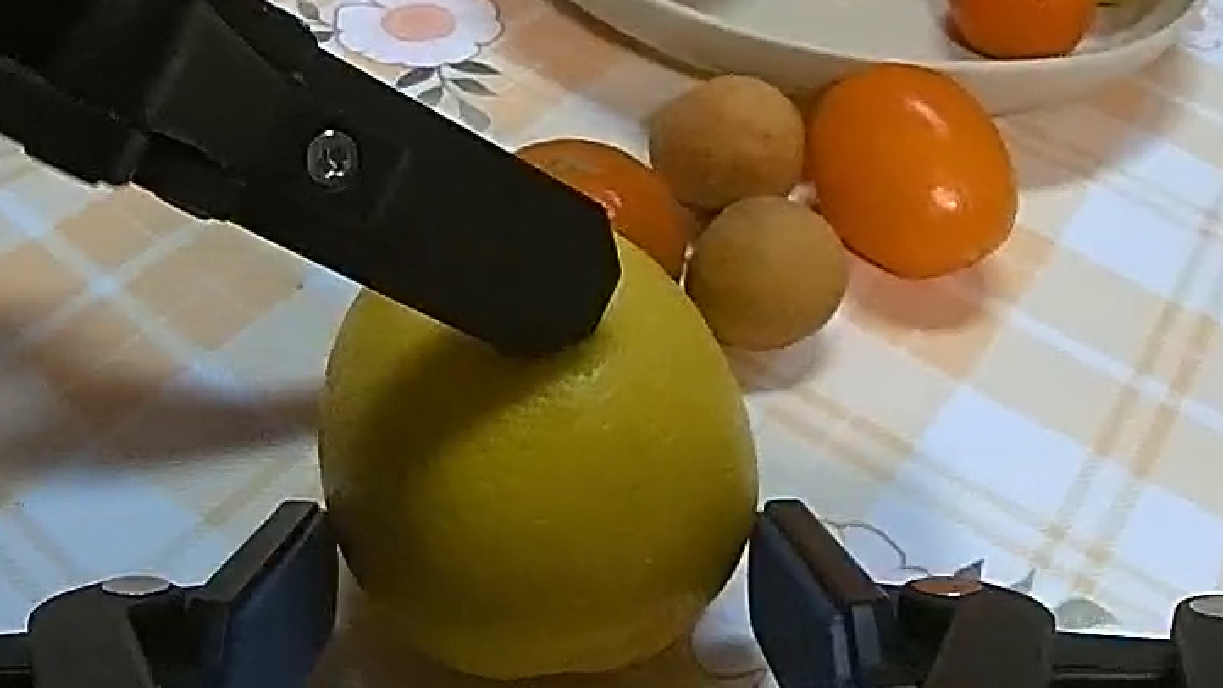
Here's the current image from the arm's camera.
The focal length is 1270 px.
1. Jaw opening for the orange seen at x=907, y=153, in millimeters? Number only.
37
2. The orange seen at x=907, y=153 — depth, in millimeters? Number only.
222
3. Could you estimate how far the large yellow citrus fruit seen at x=559, y=512 is from the camera, in millimeters? Number only.
127
